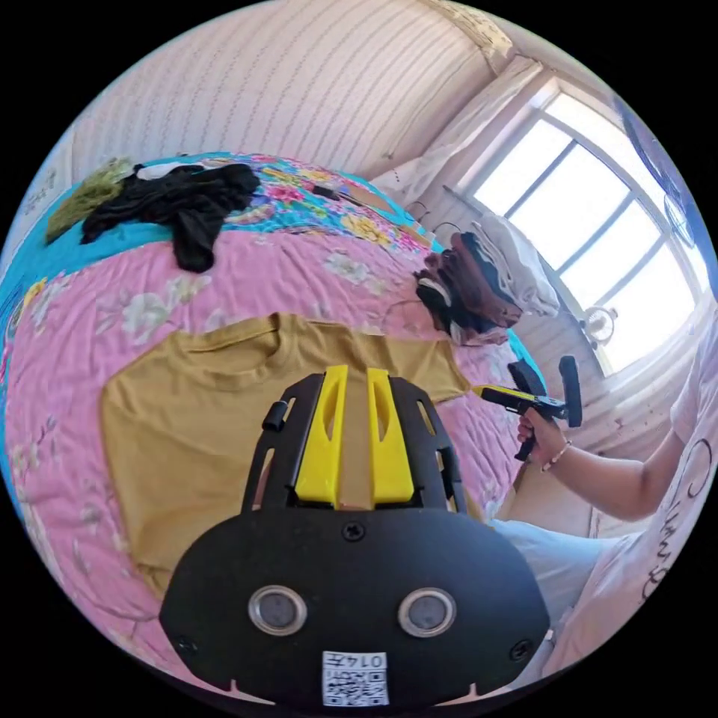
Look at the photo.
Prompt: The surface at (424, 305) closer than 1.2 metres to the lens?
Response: yes

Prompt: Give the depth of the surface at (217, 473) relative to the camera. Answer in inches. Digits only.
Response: 7.0

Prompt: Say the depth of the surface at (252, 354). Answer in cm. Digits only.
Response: 26.7

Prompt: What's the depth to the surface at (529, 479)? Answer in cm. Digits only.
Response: 113.4

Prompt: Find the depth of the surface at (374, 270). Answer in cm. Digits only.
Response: 51.8

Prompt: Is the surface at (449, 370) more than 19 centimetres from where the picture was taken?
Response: yes

